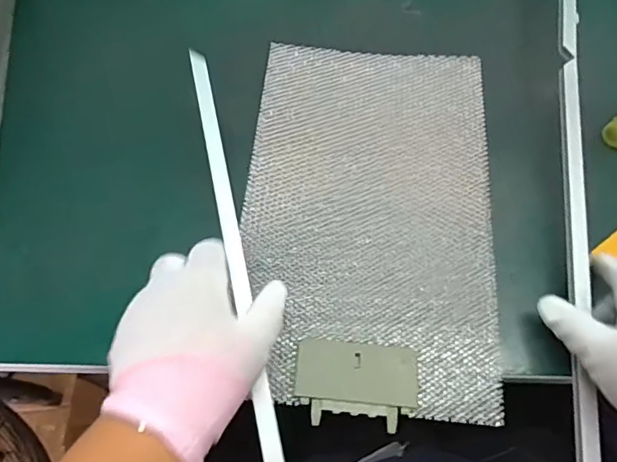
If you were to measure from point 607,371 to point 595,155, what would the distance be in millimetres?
229

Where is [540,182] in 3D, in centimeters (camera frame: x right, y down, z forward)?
(21.0, -4.4, 47.5)

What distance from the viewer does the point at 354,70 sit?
0.504m

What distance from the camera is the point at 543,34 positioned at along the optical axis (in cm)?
52.8

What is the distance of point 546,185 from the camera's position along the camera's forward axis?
1.541 ft

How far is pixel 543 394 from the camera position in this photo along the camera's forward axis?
0.442 meters

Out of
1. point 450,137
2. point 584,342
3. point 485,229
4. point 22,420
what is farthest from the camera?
point 22,420

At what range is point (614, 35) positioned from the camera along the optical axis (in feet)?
1.846

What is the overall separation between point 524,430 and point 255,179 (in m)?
0.310

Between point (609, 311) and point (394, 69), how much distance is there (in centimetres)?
28.4

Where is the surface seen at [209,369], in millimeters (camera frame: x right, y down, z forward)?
(-55, 78, 294)

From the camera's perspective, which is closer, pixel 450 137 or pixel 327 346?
pixel 327 346

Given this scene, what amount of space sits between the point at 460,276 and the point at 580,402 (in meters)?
0.116

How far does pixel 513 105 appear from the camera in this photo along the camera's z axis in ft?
1.749

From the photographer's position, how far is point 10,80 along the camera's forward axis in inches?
19.75

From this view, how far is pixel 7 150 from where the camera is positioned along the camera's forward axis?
1.544 ft

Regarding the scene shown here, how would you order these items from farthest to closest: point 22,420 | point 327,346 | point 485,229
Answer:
point 22,420
point 485,229
point 327,346

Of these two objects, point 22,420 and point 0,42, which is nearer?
point 0,42

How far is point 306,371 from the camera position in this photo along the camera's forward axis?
373 mm

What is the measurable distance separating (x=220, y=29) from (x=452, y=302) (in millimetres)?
391

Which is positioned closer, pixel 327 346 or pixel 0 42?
pixel 327 346

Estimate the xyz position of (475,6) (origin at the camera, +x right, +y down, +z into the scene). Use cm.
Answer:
(17.9, -24.1, 56.2)

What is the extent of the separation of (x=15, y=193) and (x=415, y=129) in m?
0.358
